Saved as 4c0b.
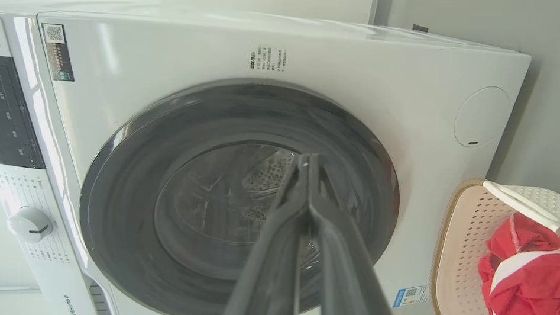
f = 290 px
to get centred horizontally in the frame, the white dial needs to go right.
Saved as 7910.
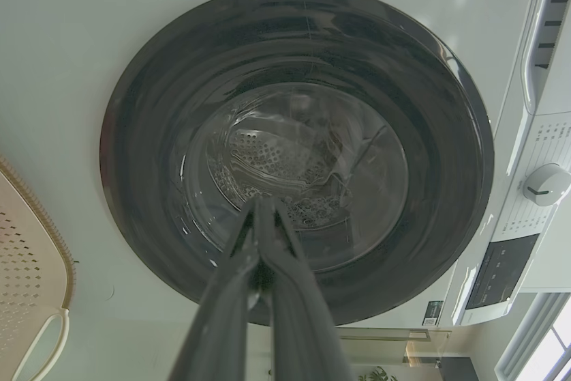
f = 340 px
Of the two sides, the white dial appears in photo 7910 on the right.
